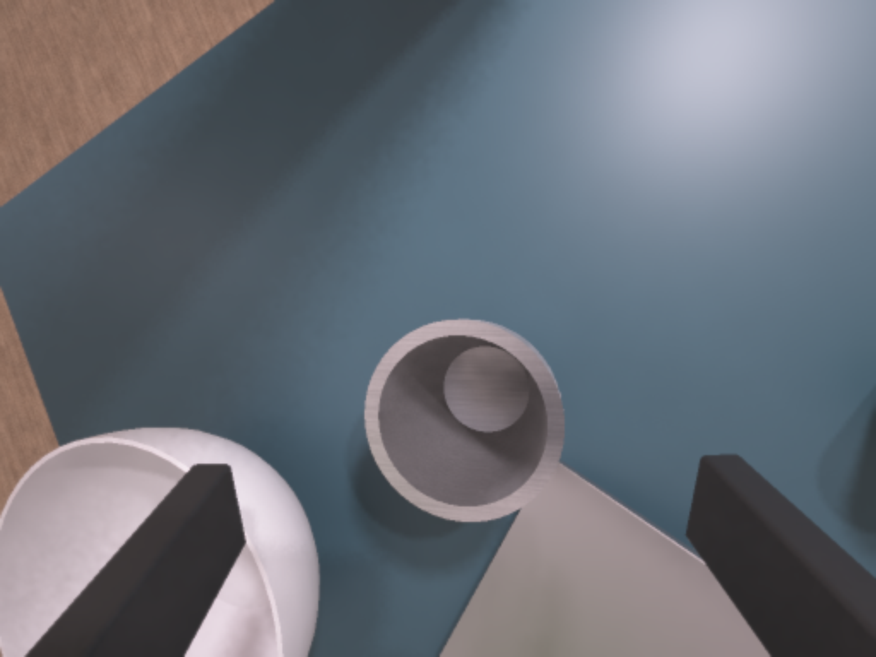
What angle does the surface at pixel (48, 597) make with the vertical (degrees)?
10°.

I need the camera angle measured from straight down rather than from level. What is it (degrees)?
15°.

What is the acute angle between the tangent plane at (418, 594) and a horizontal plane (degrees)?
0°.

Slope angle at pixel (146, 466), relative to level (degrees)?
54°.

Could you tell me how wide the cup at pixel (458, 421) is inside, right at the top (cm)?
4.8 centimeters.

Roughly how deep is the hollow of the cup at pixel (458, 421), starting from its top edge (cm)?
5.1 centimeters.

